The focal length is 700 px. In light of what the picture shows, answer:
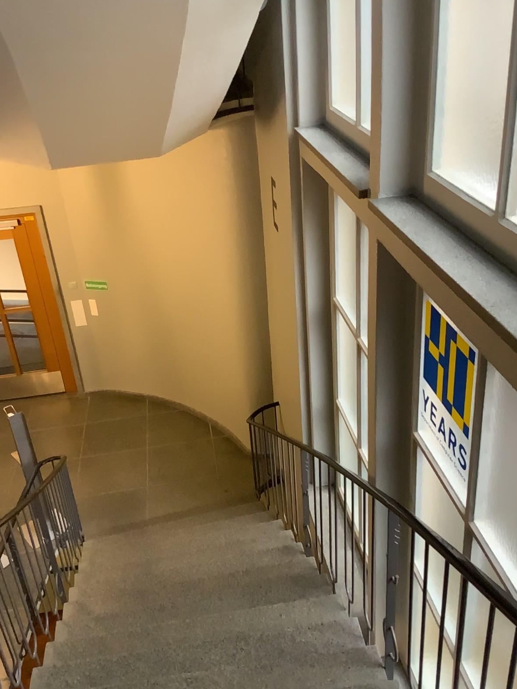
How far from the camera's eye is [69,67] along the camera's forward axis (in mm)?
3253

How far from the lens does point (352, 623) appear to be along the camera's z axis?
11.3ft

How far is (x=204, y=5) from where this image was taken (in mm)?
2973

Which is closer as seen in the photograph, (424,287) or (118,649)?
(424,287)

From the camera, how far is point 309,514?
447 centimetres

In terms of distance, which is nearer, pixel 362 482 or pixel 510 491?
pixel 510 491

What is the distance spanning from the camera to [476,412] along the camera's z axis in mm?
2566

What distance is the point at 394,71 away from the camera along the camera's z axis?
2671 millimetres

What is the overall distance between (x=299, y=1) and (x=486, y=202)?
7.59ft

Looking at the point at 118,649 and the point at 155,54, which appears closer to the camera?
the point at 155,54

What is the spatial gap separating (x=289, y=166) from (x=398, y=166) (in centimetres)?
212

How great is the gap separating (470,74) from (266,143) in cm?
268

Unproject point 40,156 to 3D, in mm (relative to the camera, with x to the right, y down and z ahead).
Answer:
(-1403, -1208, 4513)

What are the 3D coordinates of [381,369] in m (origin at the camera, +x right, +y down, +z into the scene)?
(0.59, 0.12, 3.30)

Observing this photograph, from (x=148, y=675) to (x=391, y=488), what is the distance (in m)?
1.47

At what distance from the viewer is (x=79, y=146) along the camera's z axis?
14.7 ft

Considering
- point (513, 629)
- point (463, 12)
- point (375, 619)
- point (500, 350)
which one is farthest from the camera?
point (375, 619)

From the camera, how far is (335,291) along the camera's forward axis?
4313 millimetres

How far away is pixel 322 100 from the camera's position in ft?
14.0

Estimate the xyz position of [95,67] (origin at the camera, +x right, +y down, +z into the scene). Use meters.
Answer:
(-0.76, -1.30, 3.29)

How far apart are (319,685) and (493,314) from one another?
1823 millimetres

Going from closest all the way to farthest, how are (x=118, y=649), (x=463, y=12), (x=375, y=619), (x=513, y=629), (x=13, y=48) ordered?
(x=513, y=629) → (x=463, y=12) → (x=13, y=48) → (x=375, y=619) → (x=118, y=649)

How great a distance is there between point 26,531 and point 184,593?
41.4 inches
